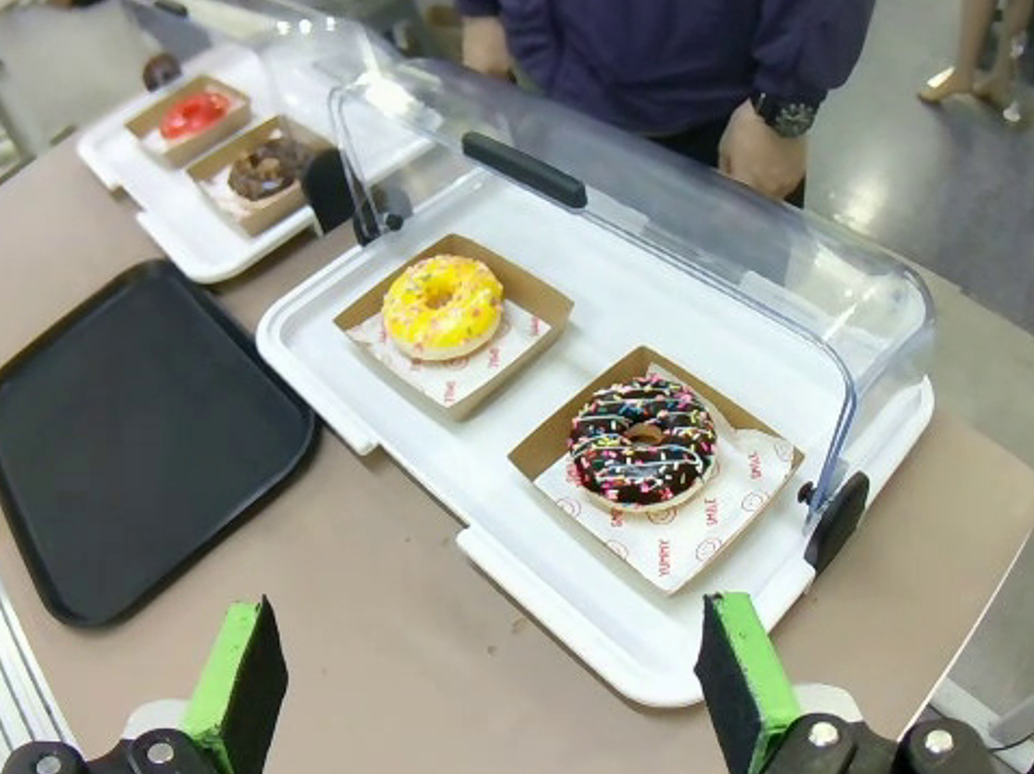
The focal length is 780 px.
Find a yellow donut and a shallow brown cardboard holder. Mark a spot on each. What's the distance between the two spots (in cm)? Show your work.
Yellow donut: at (441, 308), depth ≈ 58.1 cm
Shallow brown cardboard holder: at (527, 291), depth ≈ 59.4 cm
Difference across the image ≈ 6.6 cm
Depth difference = 59.4 - 58.1 = 1.3 cm
Straight-line distance = √(difference across the image² + depth difference²) = √(6.6² + 1.3²) = 6.7 cm
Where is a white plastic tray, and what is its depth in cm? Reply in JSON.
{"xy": [634, 631], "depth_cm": 43.2}
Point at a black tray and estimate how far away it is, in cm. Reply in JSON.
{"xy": [137, 428], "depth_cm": 59.3}
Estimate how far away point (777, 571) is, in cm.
42.4
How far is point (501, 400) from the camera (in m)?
0.559
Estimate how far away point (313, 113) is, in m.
0.644
